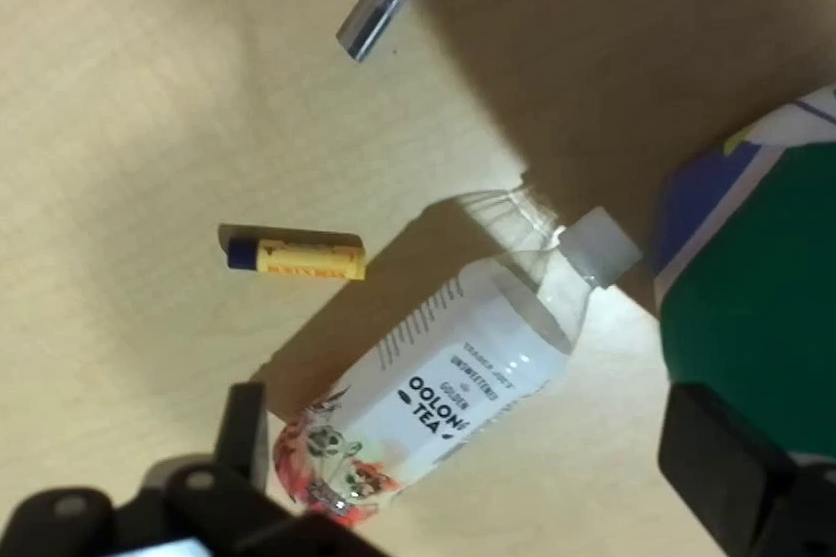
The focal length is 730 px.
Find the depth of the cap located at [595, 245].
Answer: 13.2 in
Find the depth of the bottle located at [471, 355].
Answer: 12.8 in
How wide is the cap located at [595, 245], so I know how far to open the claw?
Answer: 1.3 in
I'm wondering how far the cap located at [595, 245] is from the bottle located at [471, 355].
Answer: 3.1 in
